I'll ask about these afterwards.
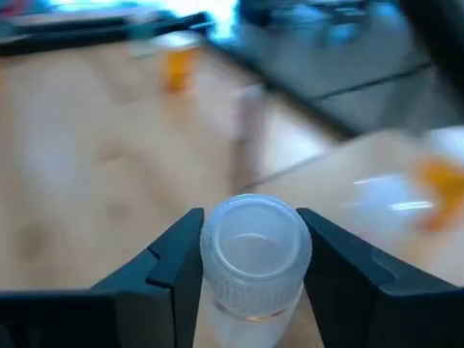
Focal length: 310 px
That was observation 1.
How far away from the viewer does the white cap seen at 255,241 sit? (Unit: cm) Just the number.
9.4

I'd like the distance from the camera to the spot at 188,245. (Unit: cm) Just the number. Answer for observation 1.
7.6

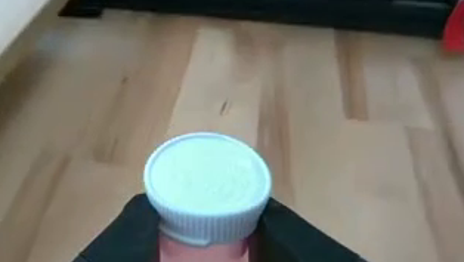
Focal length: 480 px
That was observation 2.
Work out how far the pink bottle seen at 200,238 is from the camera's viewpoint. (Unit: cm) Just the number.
9.4

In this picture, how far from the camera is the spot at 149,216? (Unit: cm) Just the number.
9.1

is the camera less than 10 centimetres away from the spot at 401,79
No.

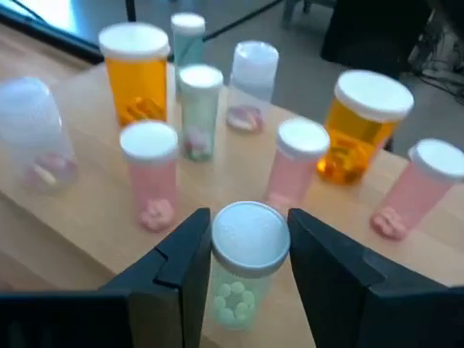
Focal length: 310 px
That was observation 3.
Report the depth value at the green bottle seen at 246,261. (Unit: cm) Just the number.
9.3

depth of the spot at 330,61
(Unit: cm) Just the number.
249.7

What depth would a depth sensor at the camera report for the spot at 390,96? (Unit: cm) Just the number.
18.6

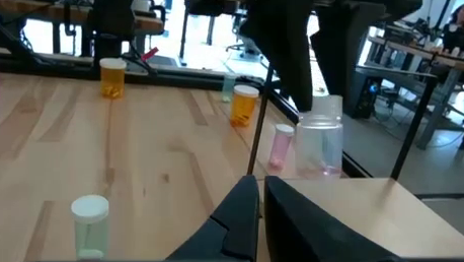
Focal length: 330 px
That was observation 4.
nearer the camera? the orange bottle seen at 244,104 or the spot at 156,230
spot at 156,230

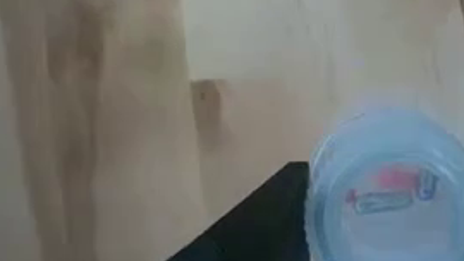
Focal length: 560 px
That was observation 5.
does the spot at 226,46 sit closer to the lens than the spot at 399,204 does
No.

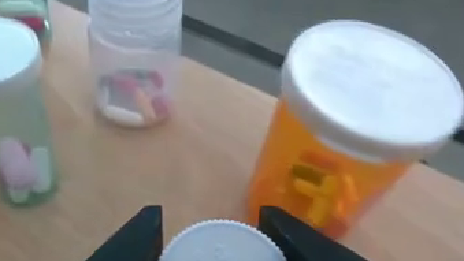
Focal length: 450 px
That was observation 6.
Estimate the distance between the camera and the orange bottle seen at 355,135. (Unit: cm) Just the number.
10.8

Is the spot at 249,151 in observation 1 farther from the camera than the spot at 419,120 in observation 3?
No.

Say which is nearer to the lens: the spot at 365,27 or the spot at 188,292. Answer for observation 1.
spot at 188,292

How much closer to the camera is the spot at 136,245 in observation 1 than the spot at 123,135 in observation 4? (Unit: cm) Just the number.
24.4

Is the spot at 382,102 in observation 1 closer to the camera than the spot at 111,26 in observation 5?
No.

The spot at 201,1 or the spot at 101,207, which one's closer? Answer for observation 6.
spot at 101,207

